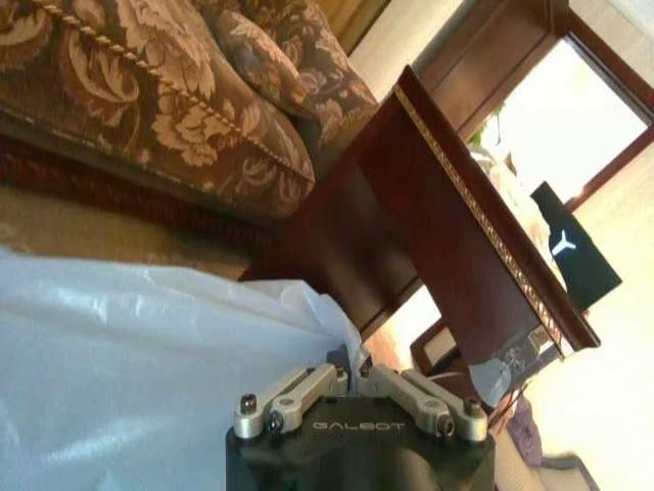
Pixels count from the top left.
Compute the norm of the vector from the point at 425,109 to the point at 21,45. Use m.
0.7
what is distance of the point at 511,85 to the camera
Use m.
2.7
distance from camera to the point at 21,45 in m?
0.5
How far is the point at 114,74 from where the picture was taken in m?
0.6
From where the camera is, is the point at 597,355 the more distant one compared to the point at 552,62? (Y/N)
N
